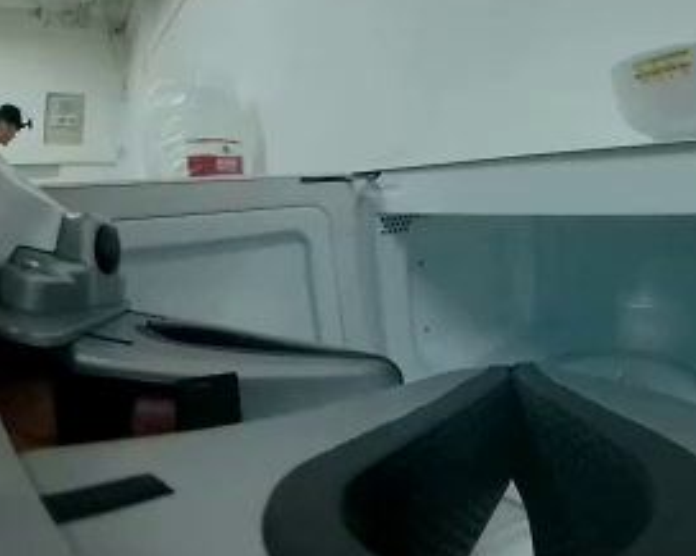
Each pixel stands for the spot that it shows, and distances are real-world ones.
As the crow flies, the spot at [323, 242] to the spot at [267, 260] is 0.05 m.
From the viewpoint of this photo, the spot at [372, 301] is 0.36 m away.
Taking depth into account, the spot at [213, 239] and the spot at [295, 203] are 0.06 m apart.
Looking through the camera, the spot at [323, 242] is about 0.33 m away.
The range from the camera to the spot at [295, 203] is 0.31 m.
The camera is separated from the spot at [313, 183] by 0.31 m.
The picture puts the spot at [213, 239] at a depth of 0.30 m.
